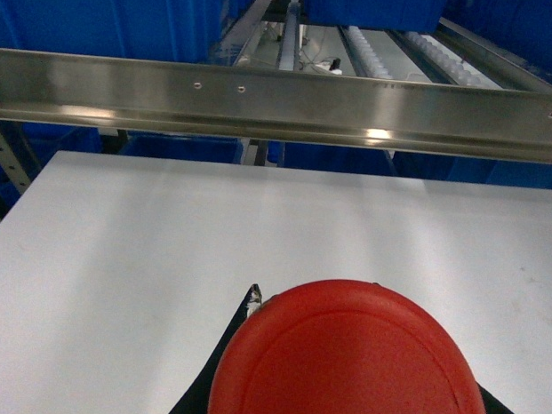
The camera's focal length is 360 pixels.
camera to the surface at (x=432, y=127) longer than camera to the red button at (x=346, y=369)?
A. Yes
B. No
A
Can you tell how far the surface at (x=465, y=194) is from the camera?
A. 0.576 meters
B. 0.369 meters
A
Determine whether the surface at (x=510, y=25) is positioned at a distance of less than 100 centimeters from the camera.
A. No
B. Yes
B
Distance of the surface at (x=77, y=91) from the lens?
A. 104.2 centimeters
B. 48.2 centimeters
B
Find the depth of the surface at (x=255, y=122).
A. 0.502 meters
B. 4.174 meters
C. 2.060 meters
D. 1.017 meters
A
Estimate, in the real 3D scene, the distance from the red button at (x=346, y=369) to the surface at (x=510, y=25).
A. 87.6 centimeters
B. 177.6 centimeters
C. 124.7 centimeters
A
